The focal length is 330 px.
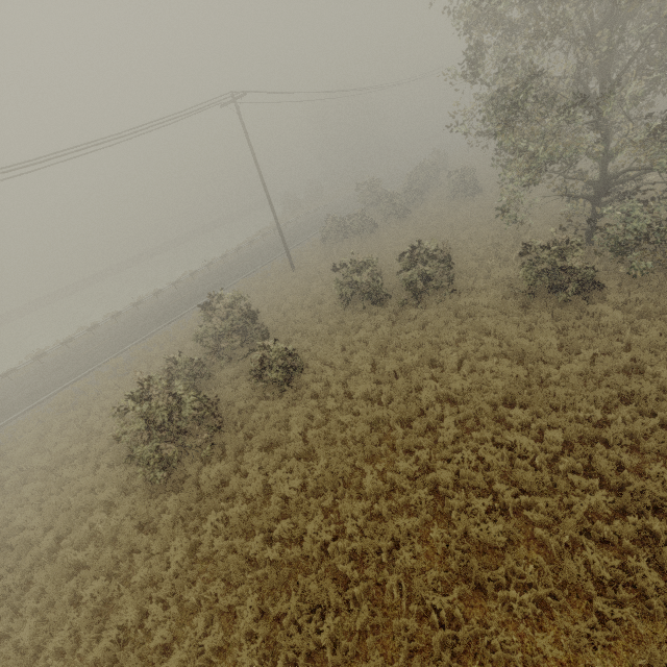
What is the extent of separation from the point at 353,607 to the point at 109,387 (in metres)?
17.9

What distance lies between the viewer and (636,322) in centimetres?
1127

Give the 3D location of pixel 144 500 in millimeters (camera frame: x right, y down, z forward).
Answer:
(-6212, 5494, 10953)

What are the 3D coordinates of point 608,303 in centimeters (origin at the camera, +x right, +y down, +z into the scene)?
(1005, -109, 1220)

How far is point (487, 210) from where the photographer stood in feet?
84.0

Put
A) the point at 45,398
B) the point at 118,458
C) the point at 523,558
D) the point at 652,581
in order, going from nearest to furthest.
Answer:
the point at 652,581, the point at 523,558, the point at 118,458, the point at 45,398

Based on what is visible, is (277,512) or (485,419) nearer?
(277,512)

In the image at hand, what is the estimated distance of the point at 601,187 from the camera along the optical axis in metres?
14.1

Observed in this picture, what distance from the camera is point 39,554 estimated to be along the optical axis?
10.2 metres

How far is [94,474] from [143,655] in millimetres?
7960

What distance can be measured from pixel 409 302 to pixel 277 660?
1388 cm

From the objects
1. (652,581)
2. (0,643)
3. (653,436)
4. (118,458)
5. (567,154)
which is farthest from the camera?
(118,458)

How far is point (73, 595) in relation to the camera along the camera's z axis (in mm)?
9008

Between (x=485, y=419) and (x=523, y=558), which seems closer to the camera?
(x=523, y=558)

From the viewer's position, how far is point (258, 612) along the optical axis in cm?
748

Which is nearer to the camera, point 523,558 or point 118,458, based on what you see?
point 523,558

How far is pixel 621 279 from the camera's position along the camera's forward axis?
13102 mm

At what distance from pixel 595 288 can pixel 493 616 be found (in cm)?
1201

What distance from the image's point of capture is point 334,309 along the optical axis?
741 inches

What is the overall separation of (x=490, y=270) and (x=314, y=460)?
13.5 m

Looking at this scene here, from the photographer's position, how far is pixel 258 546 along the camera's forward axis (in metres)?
8.45
